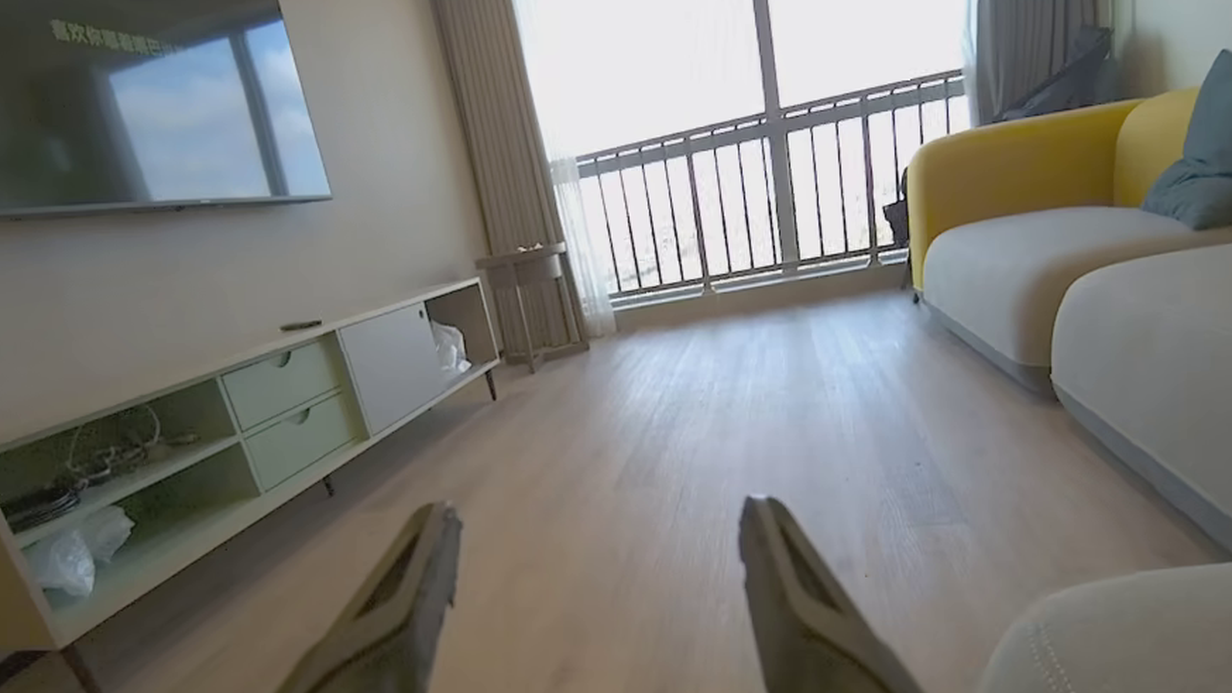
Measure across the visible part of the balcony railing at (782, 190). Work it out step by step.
Physical size ≈ 73.5 cm
Edge pixels: (766, 115), (799, 268)
Size in the image = √((799 − 766)² + (268 − 115)²) = 157 px
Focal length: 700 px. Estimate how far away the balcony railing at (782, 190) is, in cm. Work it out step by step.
Depth = focal length × physical size / size in the image = 700 × 73.5 / 157 = 327.7 cm
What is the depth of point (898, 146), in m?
3.148
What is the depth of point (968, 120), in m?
2.935
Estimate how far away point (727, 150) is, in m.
3.345
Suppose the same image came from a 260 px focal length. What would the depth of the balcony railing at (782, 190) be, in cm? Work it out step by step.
Depth = focal length × physical size / size in the image = 260 × 73.5 / 157 = 121.7 cm
